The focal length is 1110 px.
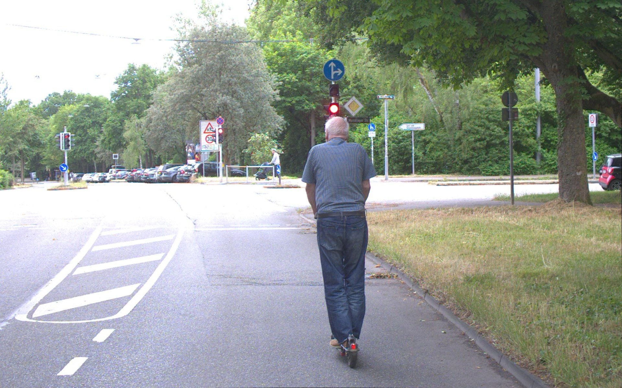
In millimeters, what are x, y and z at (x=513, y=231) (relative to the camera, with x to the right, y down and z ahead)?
(3268, 664, 17702)

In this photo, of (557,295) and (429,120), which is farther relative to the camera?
(429,120)

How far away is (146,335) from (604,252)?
20.4 ft

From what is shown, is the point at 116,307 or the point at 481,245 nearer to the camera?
the point at 116,307

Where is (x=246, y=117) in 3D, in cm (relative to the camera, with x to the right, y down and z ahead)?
(-390, -449, 6887)

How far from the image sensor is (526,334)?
331 inches

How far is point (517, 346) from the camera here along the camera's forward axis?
8.42 m

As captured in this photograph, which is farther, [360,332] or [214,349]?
[214,349]

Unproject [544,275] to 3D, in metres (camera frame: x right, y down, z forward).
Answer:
(2.55, 0.92, 12.02)

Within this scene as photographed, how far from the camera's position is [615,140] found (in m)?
62.1

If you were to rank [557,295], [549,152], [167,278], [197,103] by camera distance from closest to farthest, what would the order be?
[557,295] → [167,278] → [549,152] → [197,103]

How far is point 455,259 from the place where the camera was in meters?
14.4

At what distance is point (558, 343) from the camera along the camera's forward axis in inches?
325

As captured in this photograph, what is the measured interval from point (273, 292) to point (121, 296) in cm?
183

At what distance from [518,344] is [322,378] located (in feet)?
5.20

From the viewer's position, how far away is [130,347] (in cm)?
935

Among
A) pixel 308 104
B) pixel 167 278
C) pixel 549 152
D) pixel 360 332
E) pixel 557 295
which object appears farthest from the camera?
pixel 308 104

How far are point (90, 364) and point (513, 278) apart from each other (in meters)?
5.32

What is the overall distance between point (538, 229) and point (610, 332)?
9.86 m

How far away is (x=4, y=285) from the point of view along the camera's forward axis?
1416 cm

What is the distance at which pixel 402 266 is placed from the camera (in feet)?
51.2

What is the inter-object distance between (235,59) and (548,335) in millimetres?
62048

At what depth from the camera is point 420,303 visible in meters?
12.5
